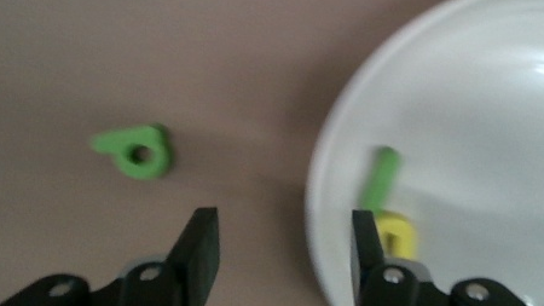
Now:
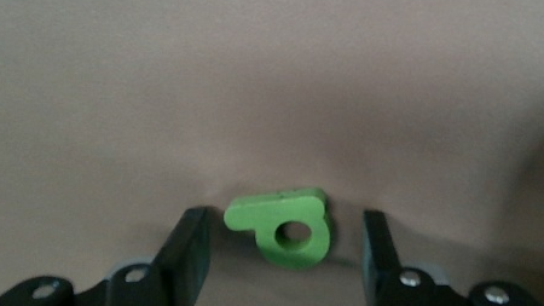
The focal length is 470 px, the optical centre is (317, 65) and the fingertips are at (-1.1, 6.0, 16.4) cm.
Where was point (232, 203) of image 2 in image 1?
[96, 135]
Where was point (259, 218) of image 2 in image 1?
[114, 143]
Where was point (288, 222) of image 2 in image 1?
[135, 145]
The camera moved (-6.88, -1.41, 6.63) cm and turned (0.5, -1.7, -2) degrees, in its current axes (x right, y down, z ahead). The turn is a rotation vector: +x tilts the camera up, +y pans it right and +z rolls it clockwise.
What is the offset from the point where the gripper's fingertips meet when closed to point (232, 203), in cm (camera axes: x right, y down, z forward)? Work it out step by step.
Match in image 1: (96, 135)
Lens distortion: small
Without the rotation = (96, 135) rotated by (-0.5, 1.7, 2) degrees = (110, 131)
Parallax in x = 110 − 232 = -122 px
Pixels from centre = 110 − 317 = -207 px
Depth = (focal length × move right − pixels from centre × move ahead) / parallax = (470 × (-6.88) − (-207) × 6.63) / (-122) = (-3233.6 − (-1372.41)) / (-122) = -1861.19 / (-122) = 15.3 cm
Right of the camera = (x − centre x) × depth / focal length = (232 − 317) × 15.3 / 470 = -2.8 cm
Down from the camera = (y − centre y) × depth / focal length = (203 − 65) × 15.3 / 470 = 4.5 cm
Offset = (right, down, depth) − fingertips = (-2.8, 4.5, 15.3) − (-1.1, 6.0, 16.4) = (-1.7, -1.5, -1.1) cm
Would closing now pinch that exact spot? maybe
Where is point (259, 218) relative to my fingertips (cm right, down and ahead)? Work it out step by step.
Match in image 1: (114, 143)
Lens distortion: small
Without the rotation = (114, 143) rotated by (-0.5, 1.7, 2) degrees = (127, 139)
Parallax in x = 127 − 259 = -132 px
Pixels from centre = 127 − 317 = -190 px
Depth = (focal length × move right − pixels from centre × move ahead) / parallax = (470 × (-6.88) − (-190) × 6.63) / (-132) = (-3233.6 − (-1259.7)) / (-132) = -1973.9 / (-132) = 15.0 cm
Right of the camera = (x − centre x) × depth / focal length = (259 − 317) × 15.0 / 470 = -1.9 cm
Down from the camera = (y − centre y) × depth / focal length = (218 − 65) × 15.0 / 470 = 4.9 cm
Offset = (right, down, depth) − fingertips = (-1.9, 4.9, 15.0) − (-1.1, 6.0, 16.4) = (-0.8, -1.1, -1.4) cm
Would closing now pinch that exact spot? maybe
